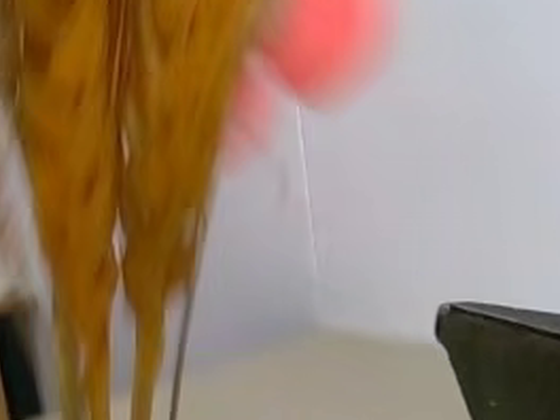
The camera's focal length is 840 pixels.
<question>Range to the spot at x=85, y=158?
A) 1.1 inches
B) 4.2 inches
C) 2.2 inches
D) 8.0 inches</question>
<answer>B</answer>
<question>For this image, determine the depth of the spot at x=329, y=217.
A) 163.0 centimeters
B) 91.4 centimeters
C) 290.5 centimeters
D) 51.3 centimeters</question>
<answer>B</answer>
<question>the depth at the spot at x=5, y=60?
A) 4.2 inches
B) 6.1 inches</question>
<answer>A</answer>
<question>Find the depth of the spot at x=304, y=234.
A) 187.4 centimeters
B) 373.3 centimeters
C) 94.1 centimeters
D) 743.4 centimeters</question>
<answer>C</answer>
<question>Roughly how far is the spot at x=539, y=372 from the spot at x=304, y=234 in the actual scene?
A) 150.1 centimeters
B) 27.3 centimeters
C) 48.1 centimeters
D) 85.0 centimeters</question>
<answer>D</answer>
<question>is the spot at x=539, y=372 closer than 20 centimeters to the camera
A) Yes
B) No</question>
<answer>A</answer>
